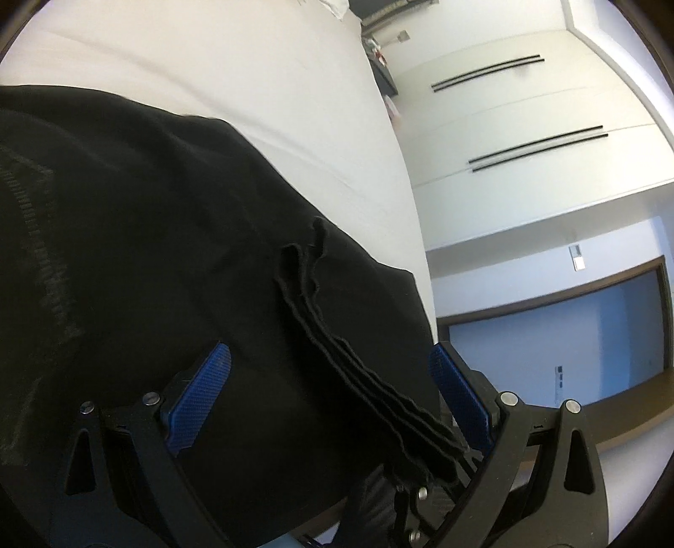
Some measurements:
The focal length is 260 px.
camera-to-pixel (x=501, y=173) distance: 1173 mm
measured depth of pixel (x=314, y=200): 275 mm
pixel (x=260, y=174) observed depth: 181 mm
